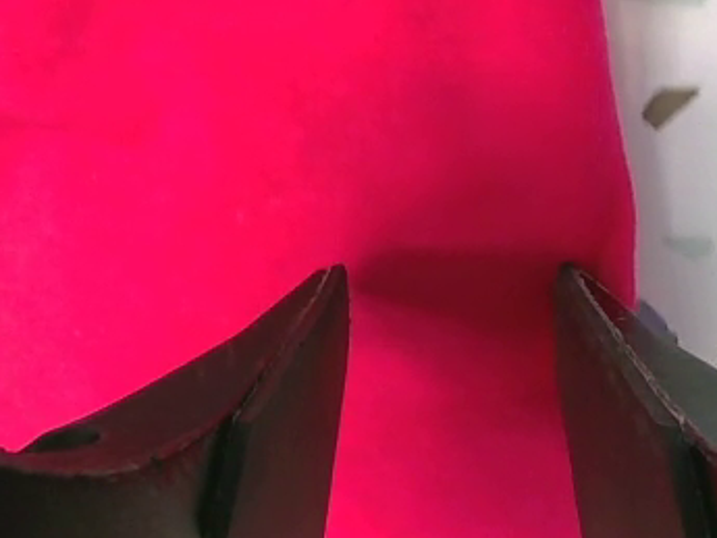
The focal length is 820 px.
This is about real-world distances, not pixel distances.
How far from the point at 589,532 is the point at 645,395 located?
39mm

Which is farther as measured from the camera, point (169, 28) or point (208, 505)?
point (169, 28)

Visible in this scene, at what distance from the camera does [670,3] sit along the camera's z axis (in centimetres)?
12.2

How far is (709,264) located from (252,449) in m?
0.090

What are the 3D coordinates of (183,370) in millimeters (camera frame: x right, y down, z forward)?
(-20, 12, 101)

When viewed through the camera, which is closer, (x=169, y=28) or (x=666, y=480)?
(x=666, y=480)

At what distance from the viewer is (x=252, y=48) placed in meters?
0.159

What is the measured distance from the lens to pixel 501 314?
16.3cm

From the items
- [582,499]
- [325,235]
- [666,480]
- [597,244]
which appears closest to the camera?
[666,480]

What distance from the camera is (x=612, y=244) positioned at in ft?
0.464

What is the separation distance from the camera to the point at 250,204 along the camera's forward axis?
17.3cm

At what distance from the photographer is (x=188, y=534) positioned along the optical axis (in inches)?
2.69

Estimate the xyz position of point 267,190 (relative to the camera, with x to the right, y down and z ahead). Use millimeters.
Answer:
(-18, -16, 170)

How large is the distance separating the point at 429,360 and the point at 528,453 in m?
0.029

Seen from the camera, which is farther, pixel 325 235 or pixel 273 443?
pixel 325 235

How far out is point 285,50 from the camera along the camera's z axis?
0.512 ft

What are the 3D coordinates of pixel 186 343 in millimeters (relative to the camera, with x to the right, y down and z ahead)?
(-39, 17, 195)

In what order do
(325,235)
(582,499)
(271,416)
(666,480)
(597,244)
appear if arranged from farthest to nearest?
(325,235)
(597,244)
(582,499)
(271,416)
(666,480)

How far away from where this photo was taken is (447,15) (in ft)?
0.458

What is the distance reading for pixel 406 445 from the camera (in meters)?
0.189

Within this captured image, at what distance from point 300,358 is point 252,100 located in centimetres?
7.3

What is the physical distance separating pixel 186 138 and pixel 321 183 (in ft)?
0.103

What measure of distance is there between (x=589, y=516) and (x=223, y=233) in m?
0.097
